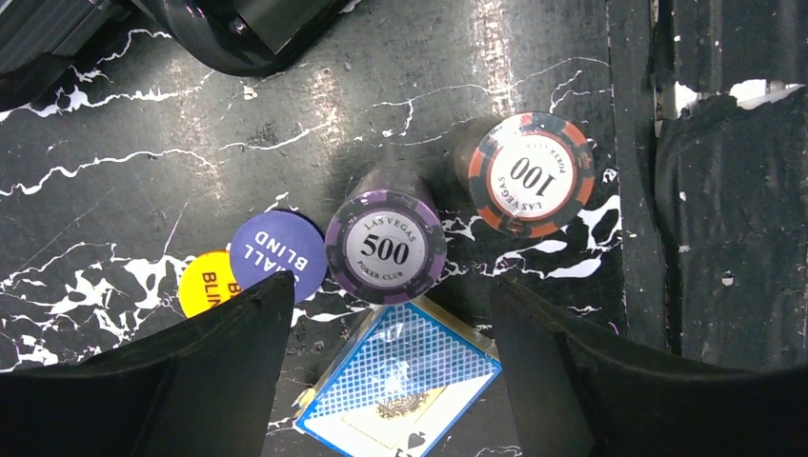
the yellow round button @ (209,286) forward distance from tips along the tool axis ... 3.1 cm
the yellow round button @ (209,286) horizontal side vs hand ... Left
